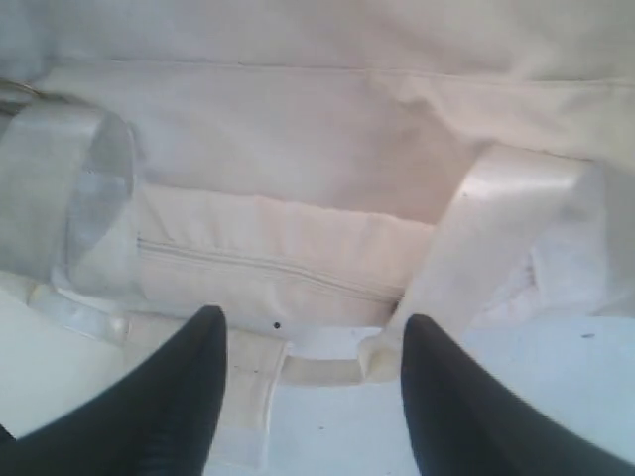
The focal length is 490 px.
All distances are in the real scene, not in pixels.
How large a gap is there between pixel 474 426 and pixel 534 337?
0.272 m

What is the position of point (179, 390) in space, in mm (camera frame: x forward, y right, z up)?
(82, -23, -29)

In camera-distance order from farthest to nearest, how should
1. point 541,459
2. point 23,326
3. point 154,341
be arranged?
point 23,326
point 154,341
point 541,459

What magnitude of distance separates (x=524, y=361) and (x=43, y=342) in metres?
0.323

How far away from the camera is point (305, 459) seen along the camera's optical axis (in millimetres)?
331

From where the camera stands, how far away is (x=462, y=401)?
0.081 m

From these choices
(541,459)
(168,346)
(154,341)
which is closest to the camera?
(541,459)

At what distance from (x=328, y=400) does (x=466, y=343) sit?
0.098m

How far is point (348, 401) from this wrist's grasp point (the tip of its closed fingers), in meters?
0.227

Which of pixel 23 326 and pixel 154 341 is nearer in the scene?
pixel 154 341

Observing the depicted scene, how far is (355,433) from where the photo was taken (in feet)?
1.075

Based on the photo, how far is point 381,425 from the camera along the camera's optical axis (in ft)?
1.069

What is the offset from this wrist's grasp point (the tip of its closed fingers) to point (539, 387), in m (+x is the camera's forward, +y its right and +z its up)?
(0.197, 0.144, -0.077)

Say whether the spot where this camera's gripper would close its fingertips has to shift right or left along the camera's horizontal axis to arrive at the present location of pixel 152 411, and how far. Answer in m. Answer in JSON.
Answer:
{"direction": "left", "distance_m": 0.024}

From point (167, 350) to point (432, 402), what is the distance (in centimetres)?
5.2

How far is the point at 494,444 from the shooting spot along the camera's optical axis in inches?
2.69

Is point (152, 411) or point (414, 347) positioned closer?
point (152, 411)

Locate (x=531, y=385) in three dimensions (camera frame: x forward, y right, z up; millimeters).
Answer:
(317, 138, -108)

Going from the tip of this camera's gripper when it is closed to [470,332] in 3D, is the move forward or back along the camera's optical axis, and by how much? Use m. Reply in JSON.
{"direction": "forward", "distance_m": 0.199}

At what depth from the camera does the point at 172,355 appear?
0.298 feet

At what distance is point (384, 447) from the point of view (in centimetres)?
32.5

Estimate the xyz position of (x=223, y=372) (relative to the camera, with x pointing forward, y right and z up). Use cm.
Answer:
(11.6, -2.2, -3.7)

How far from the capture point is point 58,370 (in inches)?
13.34

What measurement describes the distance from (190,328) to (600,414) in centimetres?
31.3

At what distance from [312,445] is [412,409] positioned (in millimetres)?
250

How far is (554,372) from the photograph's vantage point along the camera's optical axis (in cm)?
31.6

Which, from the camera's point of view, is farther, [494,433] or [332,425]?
[332,425]
